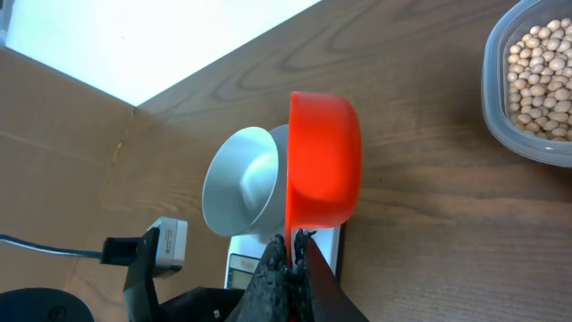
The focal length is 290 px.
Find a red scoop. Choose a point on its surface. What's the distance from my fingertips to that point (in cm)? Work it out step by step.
Where the fingertips would meet: pixel (282, 266), depth ≈ 9.5 cm
Red scoop: pixel (323, 161), depth ≈ 9.0 cm
Forward = object depth − fingertip depth = 9.0 − 9.5 = -0.5 cm
Right of the fingertips ≈ 1.3 cm
Down from the fingertips ≈ -3.4 cm
Distance = √(forward² + right² + down²) = √((-0.5)² + 1.3² + (-3.4)²) = 3.7 cm
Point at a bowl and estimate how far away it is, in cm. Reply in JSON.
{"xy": [242, 182], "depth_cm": 35.9}
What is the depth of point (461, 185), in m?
0.236
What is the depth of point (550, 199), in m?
0.197
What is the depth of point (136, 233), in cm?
62.6
